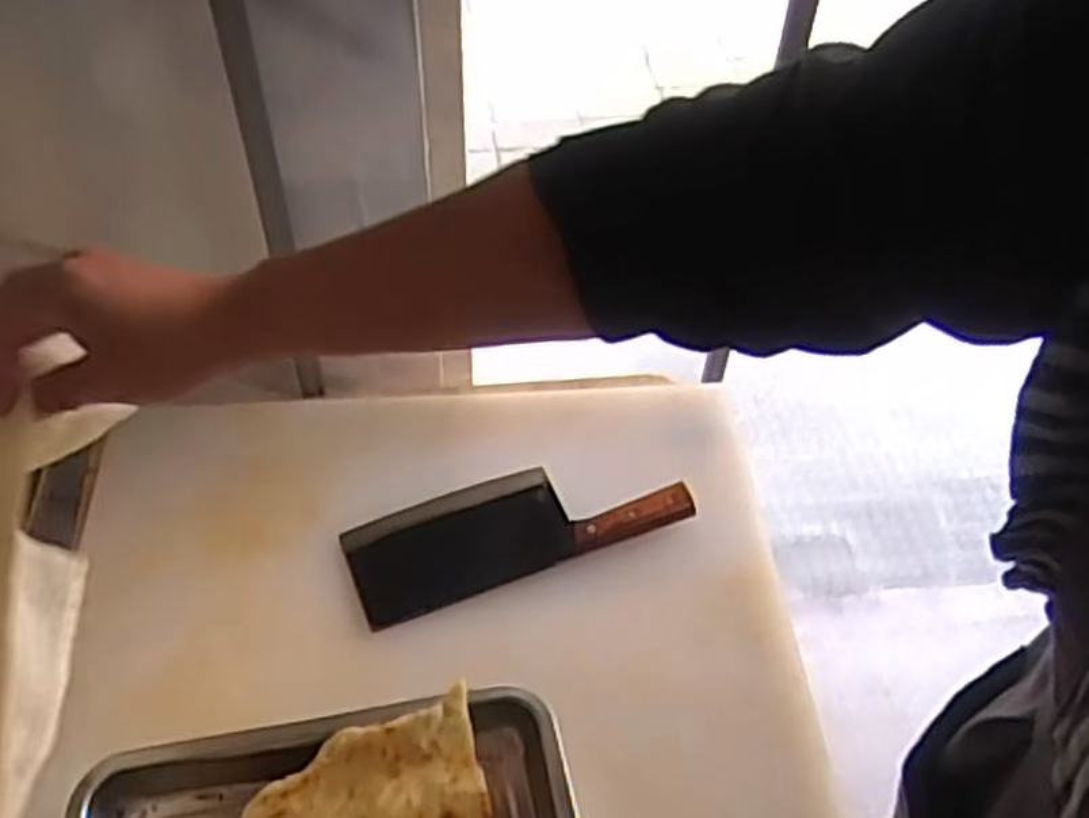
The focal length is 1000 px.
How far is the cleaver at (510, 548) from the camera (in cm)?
87.3
